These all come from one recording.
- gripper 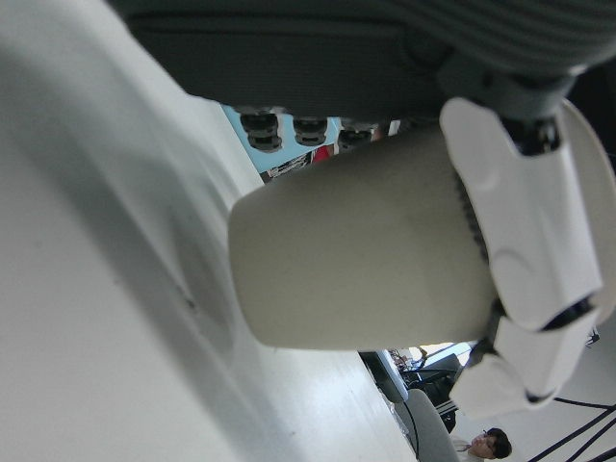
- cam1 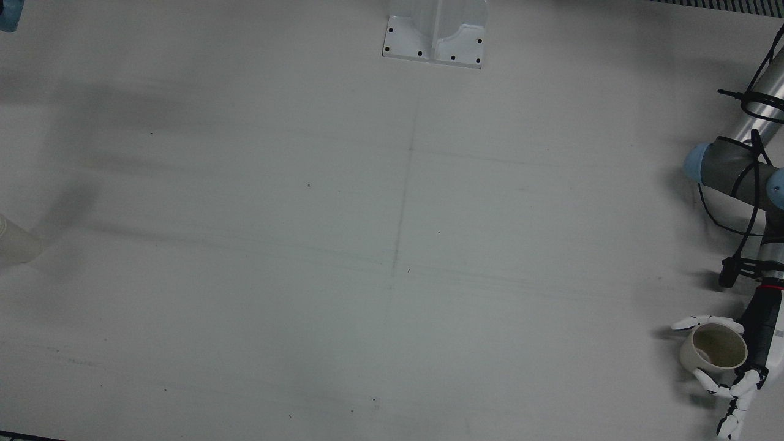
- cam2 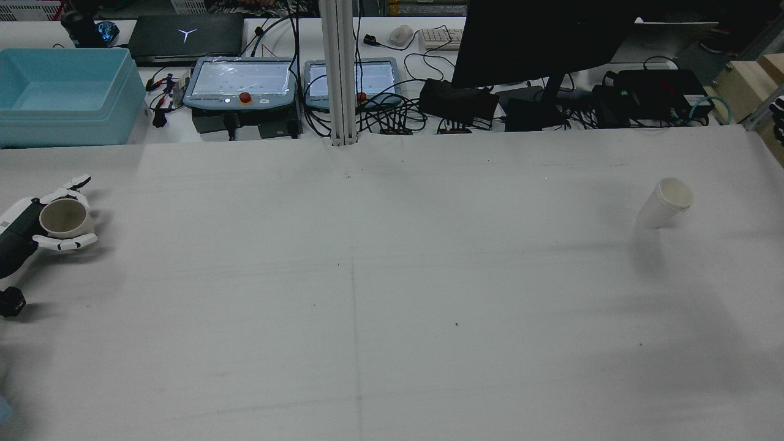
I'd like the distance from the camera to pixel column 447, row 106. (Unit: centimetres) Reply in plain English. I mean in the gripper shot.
Pixel column 447, row 106 has a depth from the camera of 8 centimeters.
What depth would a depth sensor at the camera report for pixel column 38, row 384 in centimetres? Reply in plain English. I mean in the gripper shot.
In camera coordinates, pixel column 38, row 384 has a depth of 7 centimeters.
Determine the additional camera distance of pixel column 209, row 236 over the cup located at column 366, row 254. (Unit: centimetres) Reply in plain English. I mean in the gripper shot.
The extra depth of pixel column 209, row 236 over the cup located at column 366, row 254 is 8 centimeters.
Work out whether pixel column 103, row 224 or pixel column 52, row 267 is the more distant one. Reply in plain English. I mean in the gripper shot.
In terms of distance to the camera, between pixel column 103, row 224 and pixel column 52, row 267 the larger belongs to pixel column 103, row 224.
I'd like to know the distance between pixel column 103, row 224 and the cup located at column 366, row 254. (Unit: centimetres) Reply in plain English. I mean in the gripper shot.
The vector from pixel column 103, row 224 to the cup located at column 366, row 254 has a length of 6 centimeters.
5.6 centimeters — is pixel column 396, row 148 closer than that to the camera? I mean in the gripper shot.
no
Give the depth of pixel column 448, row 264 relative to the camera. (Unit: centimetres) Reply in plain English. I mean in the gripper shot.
The range from the camera to pixel column 448, row 264 is 10 centimeters.
